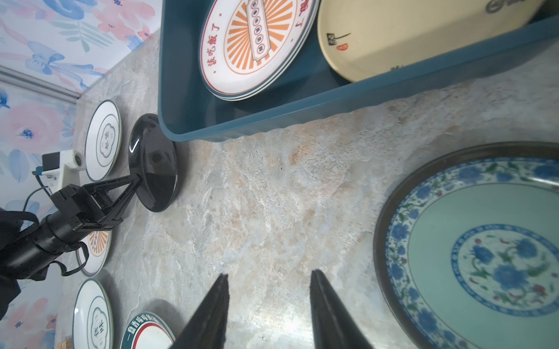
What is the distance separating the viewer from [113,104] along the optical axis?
0.438 meters

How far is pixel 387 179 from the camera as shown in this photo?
17.7 centimetres

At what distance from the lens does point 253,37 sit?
0.247 m

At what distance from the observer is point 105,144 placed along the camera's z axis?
18.17 inches

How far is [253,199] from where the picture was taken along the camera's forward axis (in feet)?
0.809

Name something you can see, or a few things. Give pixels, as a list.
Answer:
- teal bin (272,121)

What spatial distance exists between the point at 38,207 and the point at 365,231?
0.858 metres

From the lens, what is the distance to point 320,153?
0.690 ft

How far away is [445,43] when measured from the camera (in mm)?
155

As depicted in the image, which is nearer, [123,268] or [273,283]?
[273,283]

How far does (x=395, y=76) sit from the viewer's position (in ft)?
0.374

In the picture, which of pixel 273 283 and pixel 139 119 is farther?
pixel 139 119

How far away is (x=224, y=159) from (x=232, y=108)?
2.58 inches

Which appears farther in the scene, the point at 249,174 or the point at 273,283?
the point at 249,174

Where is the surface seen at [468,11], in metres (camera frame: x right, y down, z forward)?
(0.154, -0.116, 0.150)

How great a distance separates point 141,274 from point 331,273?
33.4 cm

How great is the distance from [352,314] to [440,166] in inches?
5.52

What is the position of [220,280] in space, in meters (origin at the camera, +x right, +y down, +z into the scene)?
(-0.021, 0.044, 0.087)
